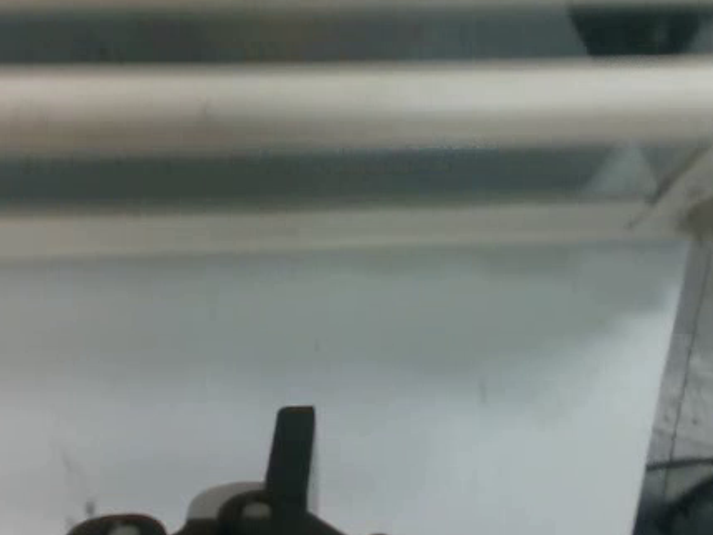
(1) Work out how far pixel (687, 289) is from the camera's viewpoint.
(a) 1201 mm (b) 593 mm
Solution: a
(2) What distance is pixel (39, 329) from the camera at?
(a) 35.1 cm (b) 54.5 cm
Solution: b
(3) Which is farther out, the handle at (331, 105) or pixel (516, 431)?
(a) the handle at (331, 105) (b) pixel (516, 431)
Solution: b
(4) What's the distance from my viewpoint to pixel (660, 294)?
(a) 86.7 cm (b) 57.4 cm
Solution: b
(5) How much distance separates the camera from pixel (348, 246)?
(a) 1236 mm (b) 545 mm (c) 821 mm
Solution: b
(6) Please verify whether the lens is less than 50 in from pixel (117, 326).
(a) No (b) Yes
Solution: b
